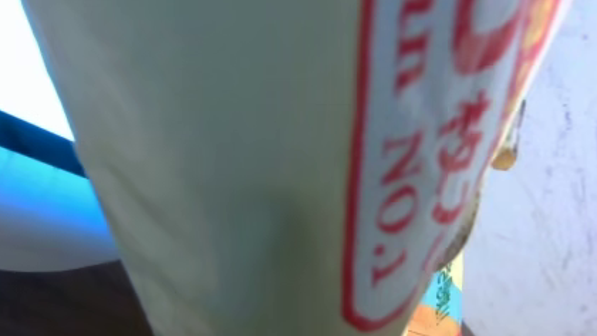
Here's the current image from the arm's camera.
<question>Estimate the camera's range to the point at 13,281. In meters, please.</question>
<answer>Approximately 0.142 meters.</answer>
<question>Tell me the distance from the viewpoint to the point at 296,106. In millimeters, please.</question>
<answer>Approximately 51 millimeters.</answer>
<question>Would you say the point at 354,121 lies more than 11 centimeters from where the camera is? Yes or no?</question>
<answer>No.</answer>
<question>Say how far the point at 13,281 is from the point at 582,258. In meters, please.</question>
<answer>Approximately 0.390 meters.</answer>
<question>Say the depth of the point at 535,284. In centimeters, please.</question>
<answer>Approximately 43.6 centimeters.</answer>
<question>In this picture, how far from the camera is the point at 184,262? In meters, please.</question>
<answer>Approximately 0.062 meters.</answer>
